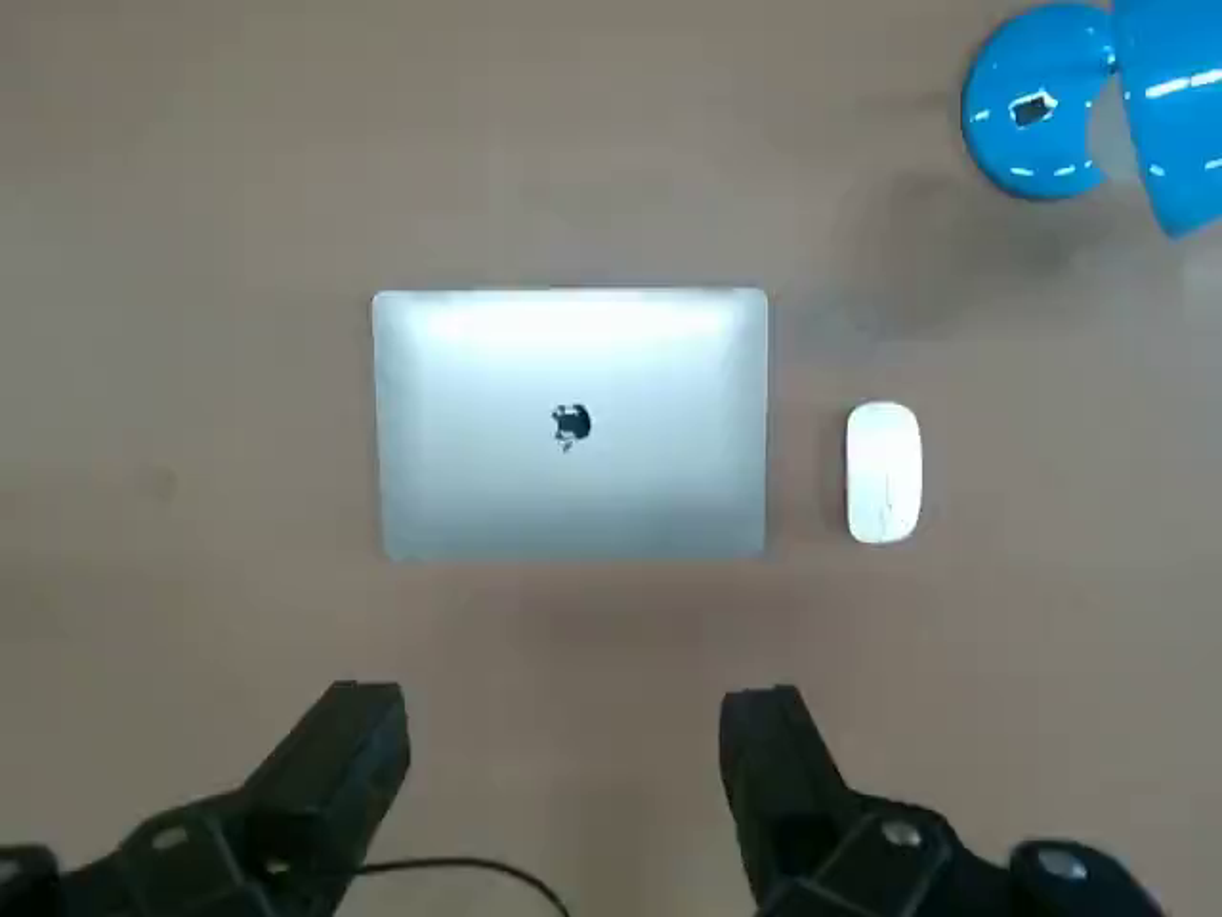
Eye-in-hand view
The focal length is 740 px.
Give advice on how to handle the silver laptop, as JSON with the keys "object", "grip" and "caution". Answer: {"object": "silver laptop", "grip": "hold it firmly by opposite edges and keep it level", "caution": "avoid dropping it, scratching the lid or pressing hard on it"}
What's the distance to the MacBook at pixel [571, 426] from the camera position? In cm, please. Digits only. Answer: 57.9
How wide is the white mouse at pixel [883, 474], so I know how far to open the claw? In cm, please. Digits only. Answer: 6.0
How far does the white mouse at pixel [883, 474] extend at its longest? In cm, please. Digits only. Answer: 11.3
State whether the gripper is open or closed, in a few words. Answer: The gripper is open.
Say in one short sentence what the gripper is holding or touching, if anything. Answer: The gripper isn't holding anything.
